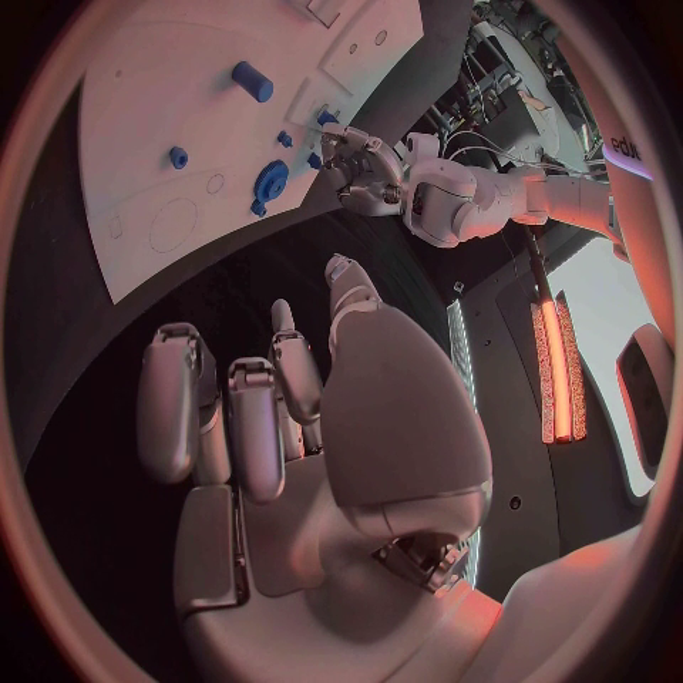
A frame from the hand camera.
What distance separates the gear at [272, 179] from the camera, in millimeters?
232 mm

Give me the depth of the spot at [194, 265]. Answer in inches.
9.7 in

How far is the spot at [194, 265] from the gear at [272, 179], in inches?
6.3 in

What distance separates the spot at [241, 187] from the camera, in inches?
8.2 in

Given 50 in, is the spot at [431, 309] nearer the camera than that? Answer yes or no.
no

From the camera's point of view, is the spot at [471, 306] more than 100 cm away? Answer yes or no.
yes

